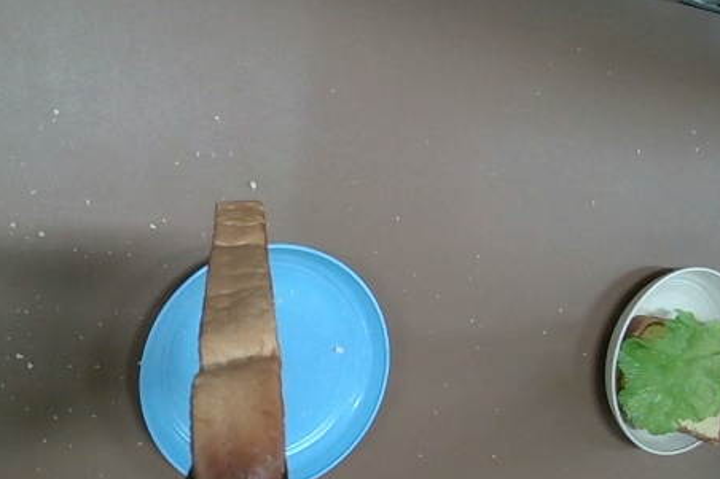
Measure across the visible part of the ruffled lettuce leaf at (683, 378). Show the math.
Real span ≈ 10.6 cm
Opposite edges: (654, 325), (705, 417)
Span in the image = √((705 - 654)² + (417 - 325)²) = 105 px
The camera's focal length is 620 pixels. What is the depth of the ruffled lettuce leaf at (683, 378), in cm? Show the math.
Depth = focal length · real span / span in the image = 620 · 10.6 / 105 = 62.6 cm
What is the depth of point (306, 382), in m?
0.50
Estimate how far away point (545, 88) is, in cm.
55.4
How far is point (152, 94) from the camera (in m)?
0.44
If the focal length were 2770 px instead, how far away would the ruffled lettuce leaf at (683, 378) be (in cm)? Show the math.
Depth = focal length · real span / span in the image = 2770 · 10.6 / 105 = 279.6 cm
